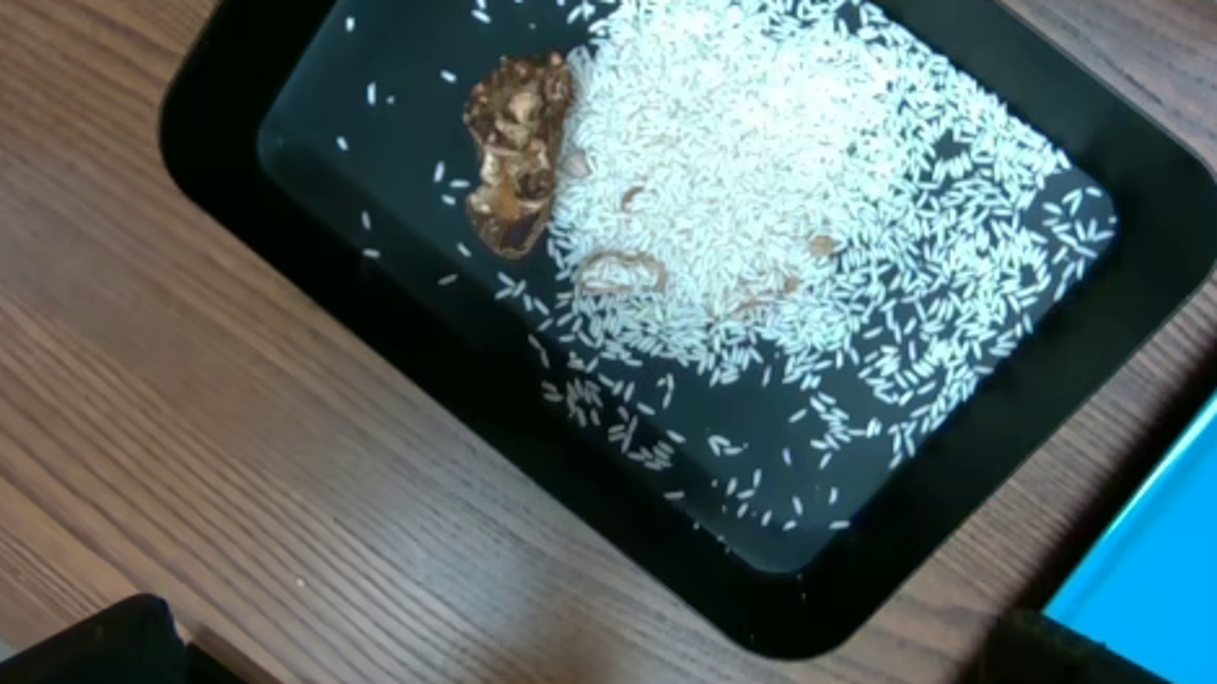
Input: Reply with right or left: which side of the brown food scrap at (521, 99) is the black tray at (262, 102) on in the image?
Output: left
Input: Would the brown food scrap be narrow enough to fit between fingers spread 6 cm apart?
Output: yes
